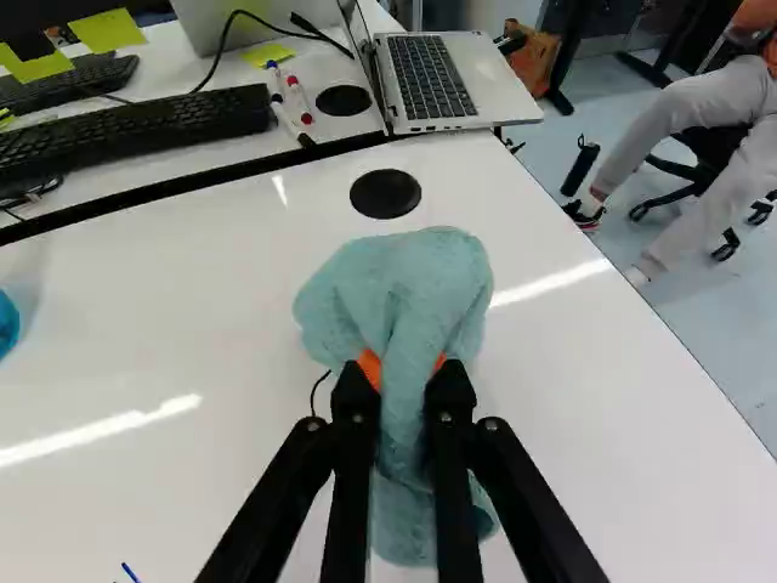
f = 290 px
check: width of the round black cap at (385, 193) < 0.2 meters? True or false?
True
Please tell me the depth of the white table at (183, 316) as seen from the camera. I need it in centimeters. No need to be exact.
About 29 centimeters
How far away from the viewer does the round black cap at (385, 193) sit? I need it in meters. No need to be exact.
About 0.37 meters
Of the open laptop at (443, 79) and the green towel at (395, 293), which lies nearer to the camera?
The green towel
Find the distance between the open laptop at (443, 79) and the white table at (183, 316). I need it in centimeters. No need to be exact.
About 50 centimeters
